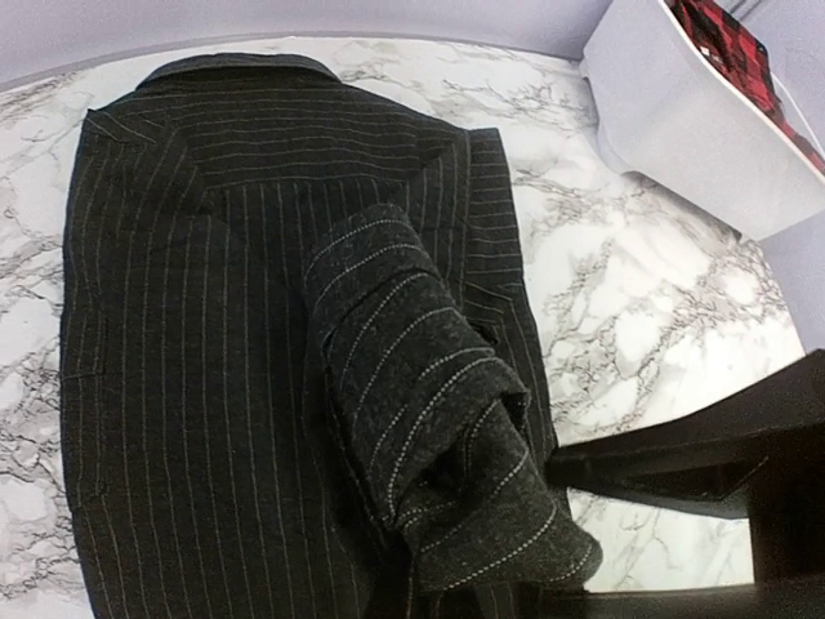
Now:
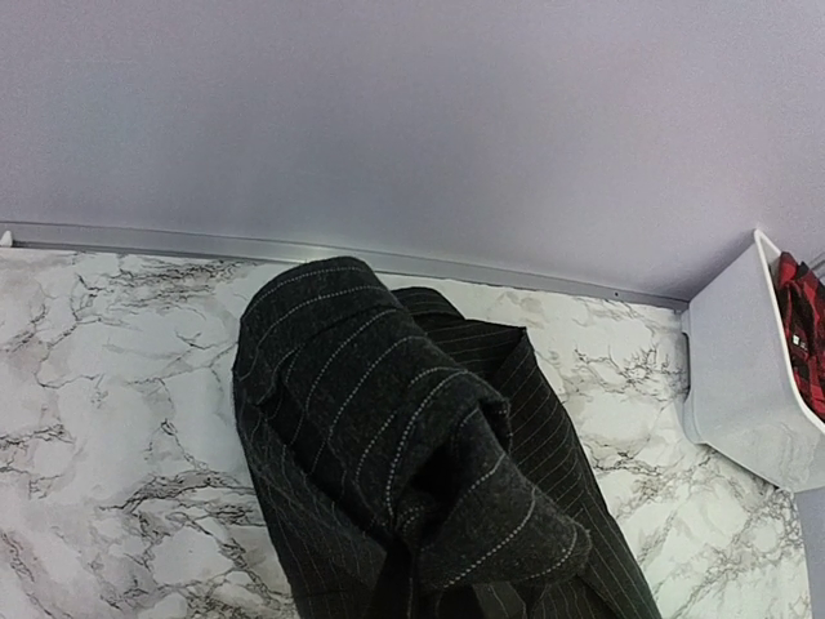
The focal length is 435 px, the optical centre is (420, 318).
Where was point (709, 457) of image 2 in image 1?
[643, 190]
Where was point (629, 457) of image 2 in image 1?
[534, 175]
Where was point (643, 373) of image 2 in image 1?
[537, 104]
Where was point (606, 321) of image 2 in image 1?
[481, 61]
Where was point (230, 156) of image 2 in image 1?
out of view
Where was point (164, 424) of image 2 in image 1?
[6, 212]
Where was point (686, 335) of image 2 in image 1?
[586, 79]
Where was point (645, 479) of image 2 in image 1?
[561, 198]
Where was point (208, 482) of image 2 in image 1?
[42, 248]
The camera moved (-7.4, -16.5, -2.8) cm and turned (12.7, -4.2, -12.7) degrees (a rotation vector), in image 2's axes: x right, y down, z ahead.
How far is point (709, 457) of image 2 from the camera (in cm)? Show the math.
In image 1: (643, 190)
Lens distortion: too large to triangulate
Depth ≈ 45.7 cm
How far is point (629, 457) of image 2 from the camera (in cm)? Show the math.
In image 1: (534, 175)
Lens distortion: too large to triangulate
Depth ≈ 41.1 cm
